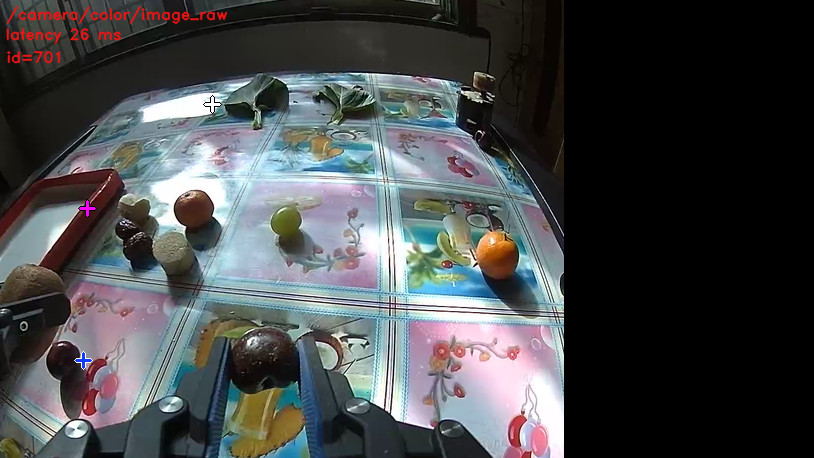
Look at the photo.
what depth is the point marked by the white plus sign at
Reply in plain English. It's about 544 mm away.
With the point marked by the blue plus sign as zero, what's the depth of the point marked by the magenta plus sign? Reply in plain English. Something like 105 mm.
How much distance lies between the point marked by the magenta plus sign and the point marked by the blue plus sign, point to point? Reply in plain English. Close to 173 mm.
